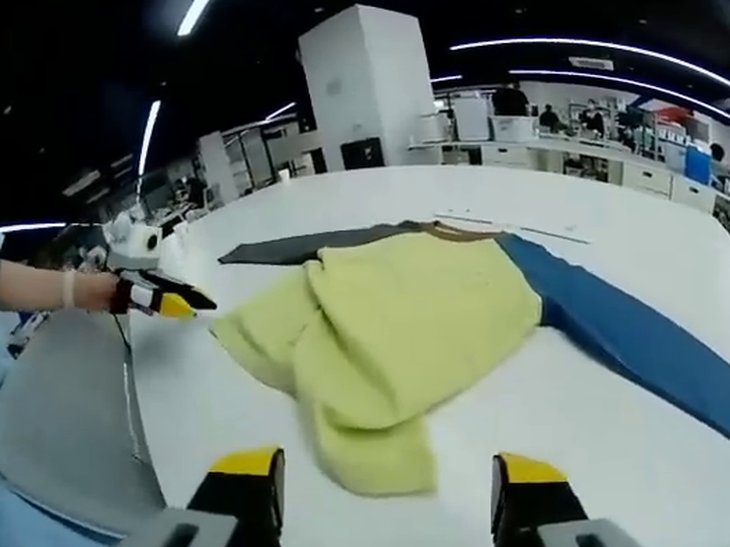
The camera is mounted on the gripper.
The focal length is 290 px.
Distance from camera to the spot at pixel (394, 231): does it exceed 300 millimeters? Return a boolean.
True
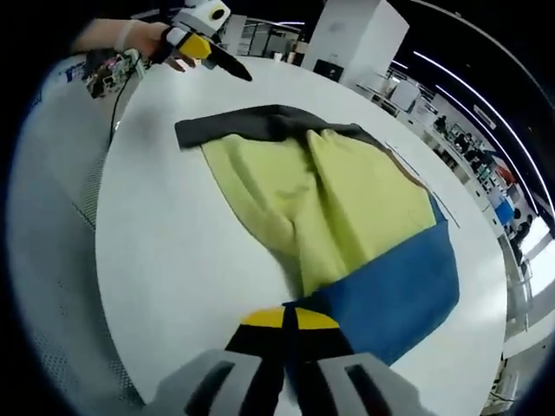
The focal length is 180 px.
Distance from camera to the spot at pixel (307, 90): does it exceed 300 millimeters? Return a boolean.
True
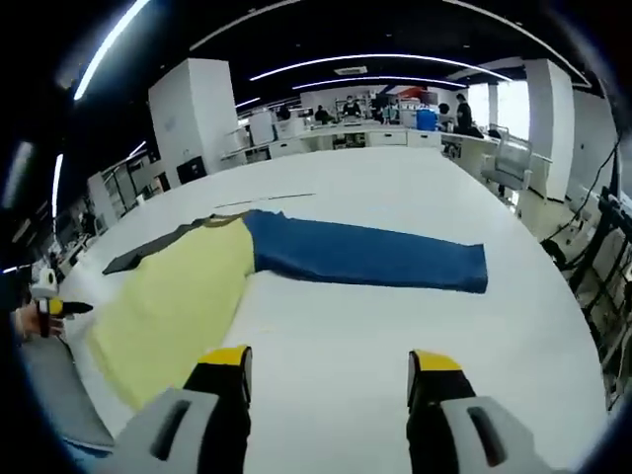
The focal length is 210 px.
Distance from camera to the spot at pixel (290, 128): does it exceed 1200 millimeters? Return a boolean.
True
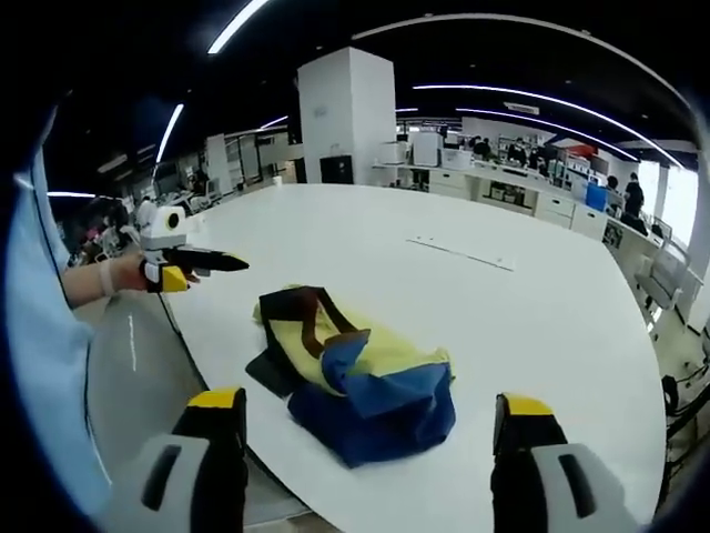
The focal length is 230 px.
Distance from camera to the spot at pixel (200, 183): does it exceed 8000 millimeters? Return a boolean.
False
